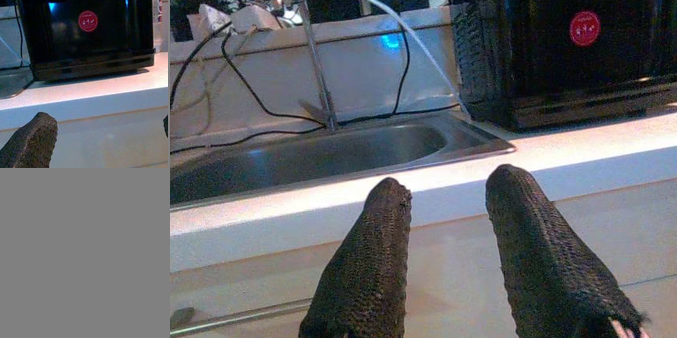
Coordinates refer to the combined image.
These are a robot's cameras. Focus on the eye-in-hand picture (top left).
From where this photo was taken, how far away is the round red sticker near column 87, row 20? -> roughly 43.2 centimetres
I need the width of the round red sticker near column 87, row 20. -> roughly 4.6 centimetres
